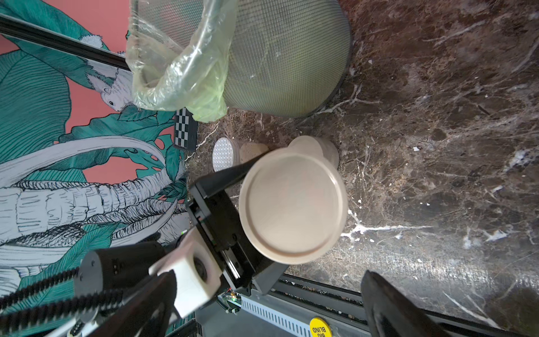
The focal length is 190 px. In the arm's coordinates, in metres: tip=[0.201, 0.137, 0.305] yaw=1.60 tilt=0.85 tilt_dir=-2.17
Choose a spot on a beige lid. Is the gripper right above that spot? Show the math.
Beige lid: pixel (292, 194)
Going straight down, the gripper lands at: (390, 206)
Offset right in the picture: about -0.018 m
Offset up in the picture: about 0.036 m
Picture right, in the arm's axes = (cos(yaw), sin(yaw)) = (cos(1.60), sin(1.60)) = (-0.029, 1.000)
Picture up, in the arm's axes = (-sin(yaw), cos(yaw)) = (-1.000, -0.029)
Move = offset right * picture right + offset up * picture up = -0.018 * (-0.029, 1.000) + 0.036 * (-1.000, -0.029) = (-0.035, -0.019) m
New position = tip + move = (0.201, 0.137) + (-0.035, -0.019) = (0.166, 0.118) m
Distance to move = sqrt((-0.035)^2 + (-0.019)^2) = 0.040 m
Lined up (within 0.02 m)? 0.040 >= 0.02, so no
